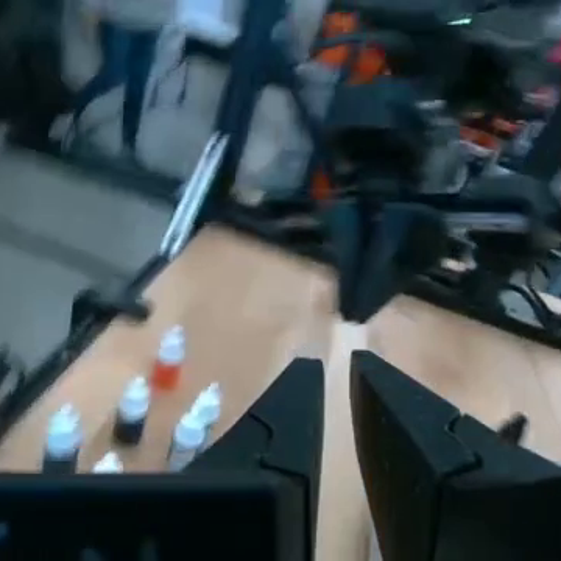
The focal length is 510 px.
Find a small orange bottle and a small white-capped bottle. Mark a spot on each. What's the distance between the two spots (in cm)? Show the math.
Small orange bottle: pixel (165, 376), depth ≈ 36.2 cm
Small white-capped bottle: pixel (134, 404), depth ≈ 30.4 cm
Difference across the image ≈ 0.8 cm
Depth difference = 36.2 − 30.4 = 5.8 cm
Total distance = √(difference across the image² + depth difference²) = √(0.8² + 5.8²) = 5.9 cm
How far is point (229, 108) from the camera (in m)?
0.569
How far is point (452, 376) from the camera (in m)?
0.507
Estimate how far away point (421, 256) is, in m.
0.311
